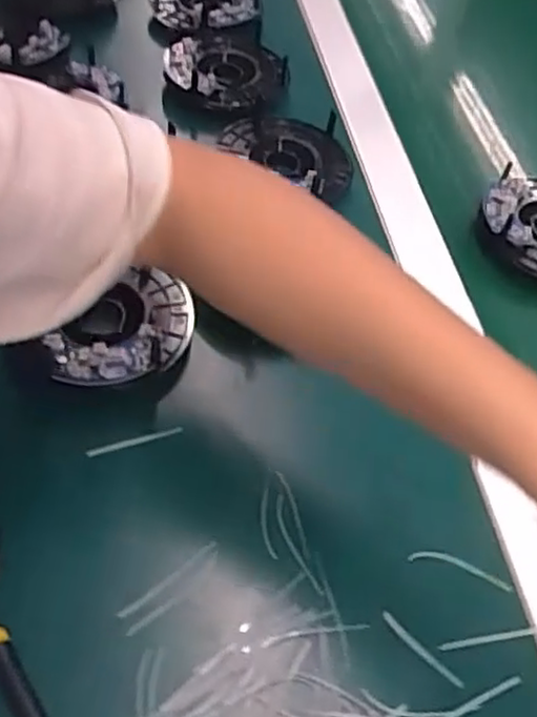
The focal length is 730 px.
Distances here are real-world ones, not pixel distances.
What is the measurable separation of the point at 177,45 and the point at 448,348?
43.3 centimetres

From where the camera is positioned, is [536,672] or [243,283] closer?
[243,283]

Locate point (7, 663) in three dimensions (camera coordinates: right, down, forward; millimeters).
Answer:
(-111, 129, 335)

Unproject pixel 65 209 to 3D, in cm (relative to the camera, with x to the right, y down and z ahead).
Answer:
(-7.3, -5.4, 26.2)

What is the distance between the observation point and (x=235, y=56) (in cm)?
59.0

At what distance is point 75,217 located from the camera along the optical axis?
263mm

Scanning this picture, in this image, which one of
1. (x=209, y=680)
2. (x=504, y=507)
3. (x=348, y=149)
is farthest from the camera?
(x=348, y=149)

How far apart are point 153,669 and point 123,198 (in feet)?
0.685

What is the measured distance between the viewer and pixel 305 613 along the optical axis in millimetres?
364

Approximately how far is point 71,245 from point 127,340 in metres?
0.145

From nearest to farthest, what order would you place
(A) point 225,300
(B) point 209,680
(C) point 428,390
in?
(C) point 428,390, (A) point 225,300, (B) point 209,680

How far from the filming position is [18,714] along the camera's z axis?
0.328 m

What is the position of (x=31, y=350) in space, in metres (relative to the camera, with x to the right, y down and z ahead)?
(-0.126, -0.005, 0.393)

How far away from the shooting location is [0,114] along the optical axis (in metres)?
0.250

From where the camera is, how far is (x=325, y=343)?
0.284m

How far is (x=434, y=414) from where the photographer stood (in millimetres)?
259

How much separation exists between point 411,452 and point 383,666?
0.361 feet

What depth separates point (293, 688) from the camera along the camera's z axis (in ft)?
1.136

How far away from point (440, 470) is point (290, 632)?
118 millimetres

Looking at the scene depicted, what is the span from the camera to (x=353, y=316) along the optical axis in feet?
0.880

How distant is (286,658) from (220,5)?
0.527 meters

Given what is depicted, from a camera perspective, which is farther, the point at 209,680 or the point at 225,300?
the point at 209,680

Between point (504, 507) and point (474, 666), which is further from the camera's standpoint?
point (504, 507)
